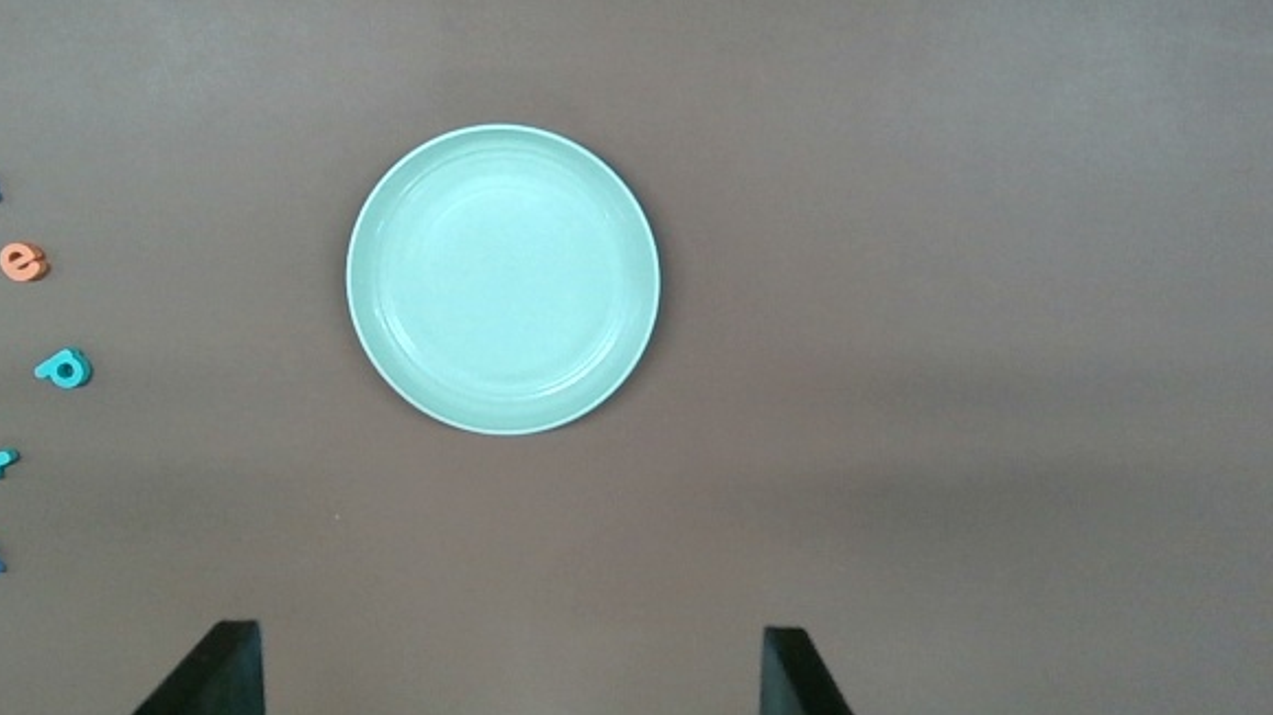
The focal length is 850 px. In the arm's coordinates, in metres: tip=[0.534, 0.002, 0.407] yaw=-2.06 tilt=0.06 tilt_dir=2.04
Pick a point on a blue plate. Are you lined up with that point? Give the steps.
Blue plate: at (499, 257)
Going straight down, the gripper lands at: (576, 324)
Error right in the picture ≈ -0.050 m
Error up in the picture ≈ 0.043 m
Picture right, in the arm's axes = (cos(yaw), sin(yaw)) = (cos(-2.06), sin(-2.06)) = (-0.470, -0.883)
Picture up, in the arm's axes = (-sin(yaw), cos(yaw)) = (0.883, -0.470)
Move = error right × picture right + error up × picture up = -0.050 × (-0.470, -0.883) + 0.043 × (0.883, -0.470) = (0.061, 0.024) m
Target = tip + move = (0.534, 0.002) + (0.061, 0.024) = (0.595, 0.026) m
Length of the move = √(0.061² + 0.024²) = 0.066 m
Lined up (within 0.02 m)? 0.066 ≥ 0.02, so no
